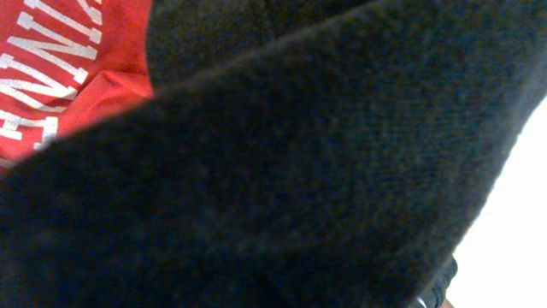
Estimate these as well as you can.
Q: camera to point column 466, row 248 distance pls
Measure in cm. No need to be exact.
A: Approx. 27cm
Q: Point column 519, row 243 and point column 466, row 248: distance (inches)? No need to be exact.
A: Approx. 2in
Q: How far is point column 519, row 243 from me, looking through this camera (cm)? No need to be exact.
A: Approx. 23cm
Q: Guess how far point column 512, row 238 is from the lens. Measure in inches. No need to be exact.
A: Approx. 9in
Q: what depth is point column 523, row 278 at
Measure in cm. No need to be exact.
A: Approx. 25cm
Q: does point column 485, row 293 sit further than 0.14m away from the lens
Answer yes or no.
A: Yes
